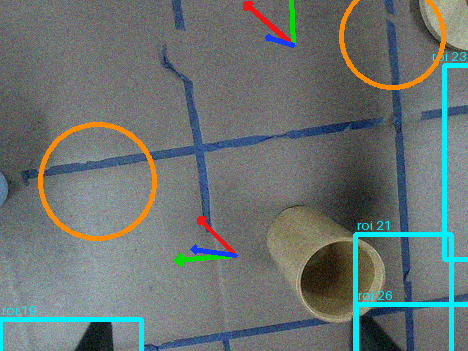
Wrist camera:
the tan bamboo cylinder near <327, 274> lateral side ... Right
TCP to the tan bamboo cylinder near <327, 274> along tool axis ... 27.1 centimeters
